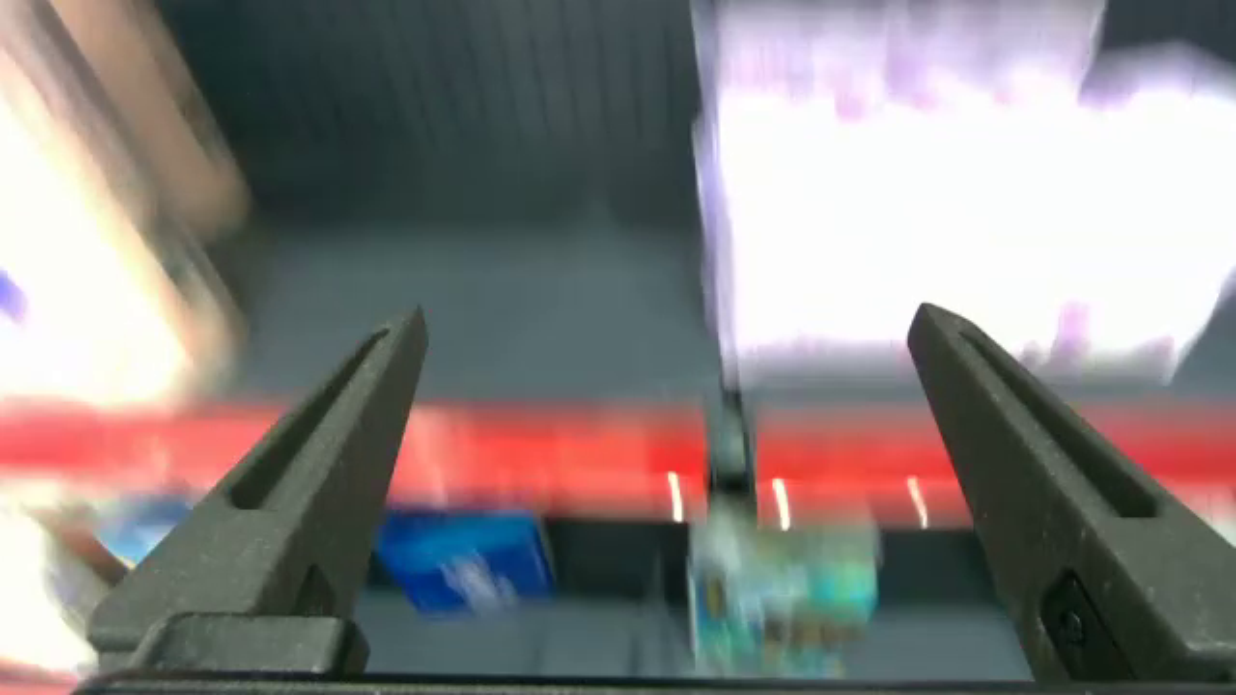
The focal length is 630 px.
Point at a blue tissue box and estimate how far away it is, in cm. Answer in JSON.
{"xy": [466, 560], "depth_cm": 60.4}
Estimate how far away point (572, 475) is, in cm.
30.7
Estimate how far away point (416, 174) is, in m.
0.482
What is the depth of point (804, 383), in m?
0.305
